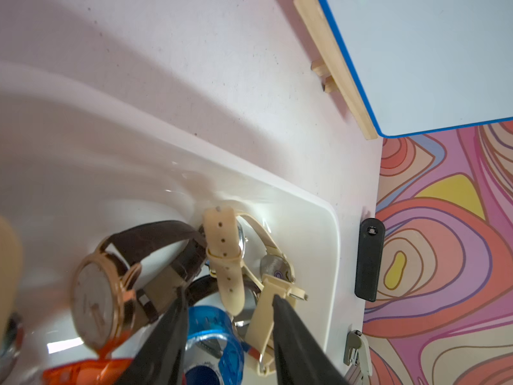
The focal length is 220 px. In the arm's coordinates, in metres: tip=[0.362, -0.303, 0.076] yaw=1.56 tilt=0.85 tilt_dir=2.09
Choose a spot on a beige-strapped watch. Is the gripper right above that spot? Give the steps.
Beige-strapped watch: at (223, 253)
Where the gripper would land: (167, 271)
Gap right in the image ≈ 0.005 m
Gap up in the image ≈ 0.021 m
Image right, in the arm's axes = (cos(yaw), sin(yaw)) = (cos(1.56), sin(1.56)) = (0.011, 1.000)
Image up, in the arm's axes = (-sin(yaw), cos(yaw)) = (-1.000, 0.011)
Move = gap right × image right + gap up × image up = 0.005 × (0.011, 1.000) + 0.021 × (-1.000, 0.011) = (-0.021, 0.005) m
Target = tip + move = (0.362, -0.303) + (-0.021, 0.005) = (0.341, -0.298) m
Length of the move = √((-0.021)² + 0.005²) = 0.022 m
Lined up (within 0.02 m)? 0.022 ≥ 0.02, so no
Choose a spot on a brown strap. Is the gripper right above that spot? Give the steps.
Brown strap: at (152, 237)
Where the gripper would land: (167, 271)
Gap right in the image ≈ -0.018 m
Gap up in the image ≈ 0.028 m
Image right, in the arm's axes = (cos(yaw), sin(yaw)) = (cos(1.56), sin(1.56)) = (0.011, 1.000)
Image up, in the arm's axes = (-sin(yaw), cos(yaw)) = (-1.000, 0.011)
Move = gap right × image right + gap up × image up = -0.018 × (0.011, 1.000) + 0.028 × (-1.000, 0.011) = (-0.028, -0.018) m
Target = tip + move = (0.362, -0.303) + (-0.028, -0.018) = (0.334, -0.321) m
Length of the move = √((-0.028)² + (-0.018)²) = 0.033 m
Lined up (within 0.02 m)? 0.033 ≥ 0.02, so no
